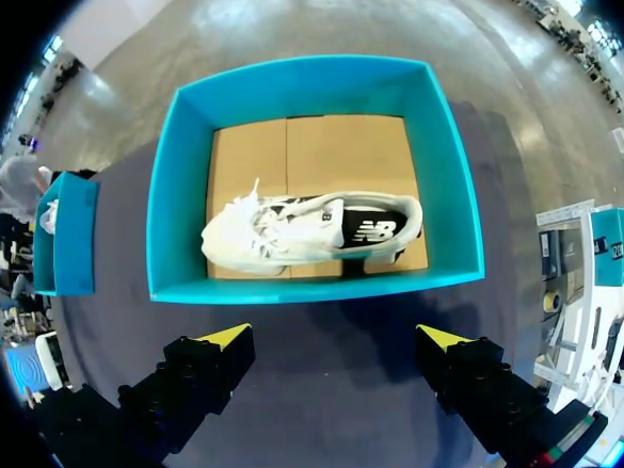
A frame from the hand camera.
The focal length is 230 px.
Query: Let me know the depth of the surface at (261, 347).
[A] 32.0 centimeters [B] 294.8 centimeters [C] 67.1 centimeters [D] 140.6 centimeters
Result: [A] 32.0 centimeters
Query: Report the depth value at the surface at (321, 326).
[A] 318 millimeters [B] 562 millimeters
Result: [A] 318 millimeters
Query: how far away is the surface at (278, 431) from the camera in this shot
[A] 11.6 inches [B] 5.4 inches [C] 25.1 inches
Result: [A] 11.6 inches
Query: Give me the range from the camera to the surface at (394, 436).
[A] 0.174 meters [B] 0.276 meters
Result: [B] 0.276 meters
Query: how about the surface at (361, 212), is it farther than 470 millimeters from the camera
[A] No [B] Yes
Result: [A] No
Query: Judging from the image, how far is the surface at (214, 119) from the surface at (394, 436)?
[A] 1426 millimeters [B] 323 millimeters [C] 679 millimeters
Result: [C] 679 millimeters
